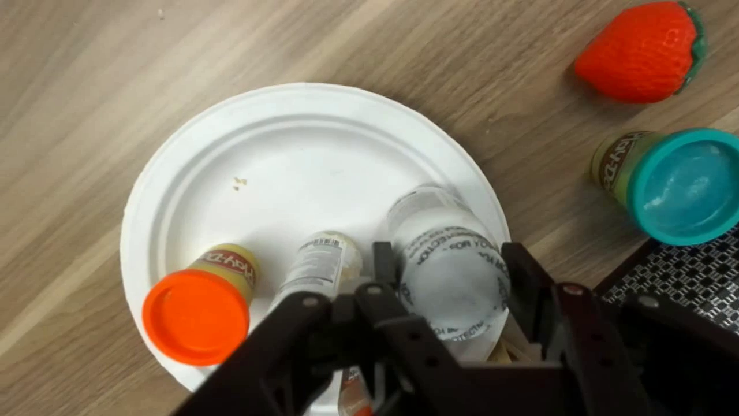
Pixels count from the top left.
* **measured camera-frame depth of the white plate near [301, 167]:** 24cm.
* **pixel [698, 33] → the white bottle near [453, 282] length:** 15cm.
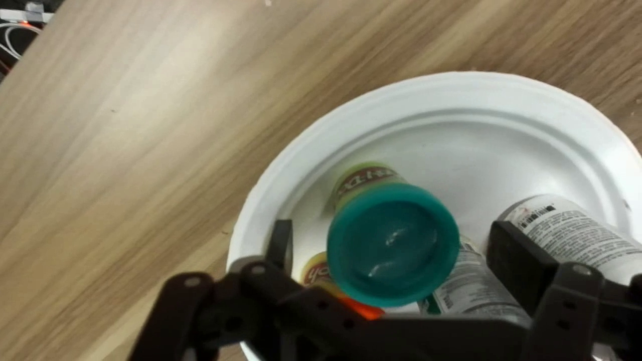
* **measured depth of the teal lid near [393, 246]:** 14cm.
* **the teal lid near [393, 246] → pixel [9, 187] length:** 19cm.
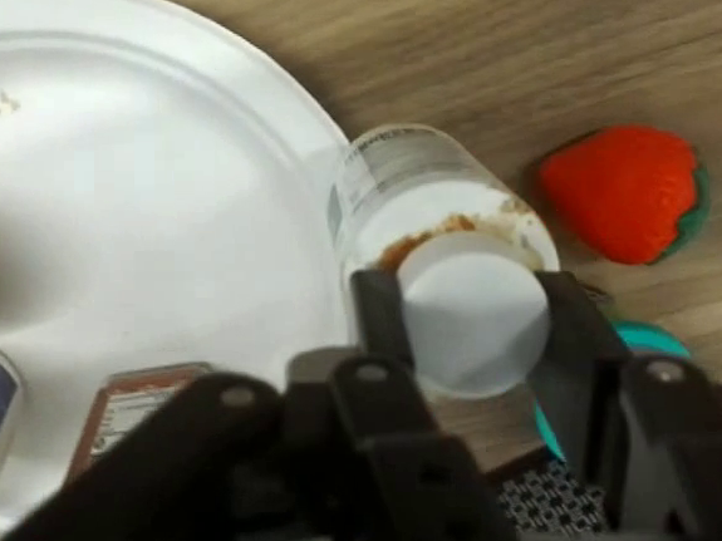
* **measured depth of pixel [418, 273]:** 16cm.
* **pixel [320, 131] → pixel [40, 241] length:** 11cm.
